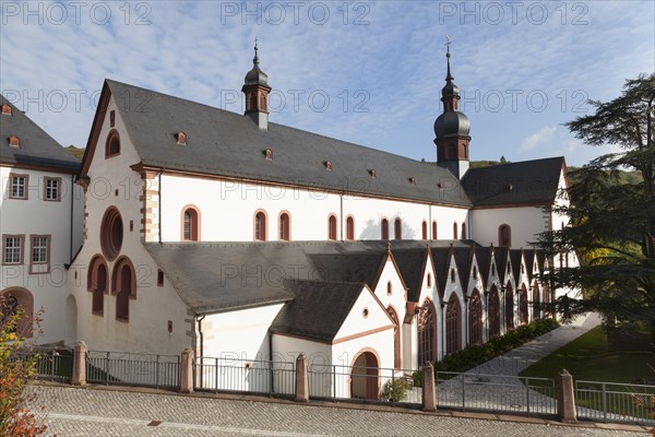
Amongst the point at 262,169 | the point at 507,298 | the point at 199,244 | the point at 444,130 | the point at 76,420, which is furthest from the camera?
the point at 444,130

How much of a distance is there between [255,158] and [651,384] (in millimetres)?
21196

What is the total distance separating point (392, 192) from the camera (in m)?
28.8

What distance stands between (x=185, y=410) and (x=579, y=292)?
67.5 ft

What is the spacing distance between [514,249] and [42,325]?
3334cm

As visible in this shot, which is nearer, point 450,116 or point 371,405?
point 371,405

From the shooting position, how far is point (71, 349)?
68.8 feet

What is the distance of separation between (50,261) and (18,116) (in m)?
8.84

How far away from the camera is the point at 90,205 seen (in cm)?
2019

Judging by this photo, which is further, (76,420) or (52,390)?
(52,390)

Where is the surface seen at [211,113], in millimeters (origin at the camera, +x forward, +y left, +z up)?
(23156, 6575, 5957)

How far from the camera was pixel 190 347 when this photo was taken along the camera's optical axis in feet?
47.0

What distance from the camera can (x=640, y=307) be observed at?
59.9 ft

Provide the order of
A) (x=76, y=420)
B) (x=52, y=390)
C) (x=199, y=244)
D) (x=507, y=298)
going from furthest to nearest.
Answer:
(x=507, y=298), (x=199, y=244), (x=52, y=390), (x=76, y=420)

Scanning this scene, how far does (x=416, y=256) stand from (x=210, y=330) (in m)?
11.1

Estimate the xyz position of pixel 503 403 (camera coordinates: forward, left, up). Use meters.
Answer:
(15.15, -6.52, -6.85)

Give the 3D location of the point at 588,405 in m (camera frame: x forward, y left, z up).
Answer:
(14.92, -9.53, -6.82)

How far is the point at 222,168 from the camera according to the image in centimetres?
1936

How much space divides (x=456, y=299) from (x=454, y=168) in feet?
74.2

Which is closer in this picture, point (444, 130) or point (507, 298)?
point (507, 298)

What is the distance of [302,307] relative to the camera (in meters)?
16.8

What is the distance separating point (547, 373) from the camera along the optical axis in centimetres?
1997

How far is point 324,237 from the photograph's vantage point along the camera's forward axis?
79.3 feet
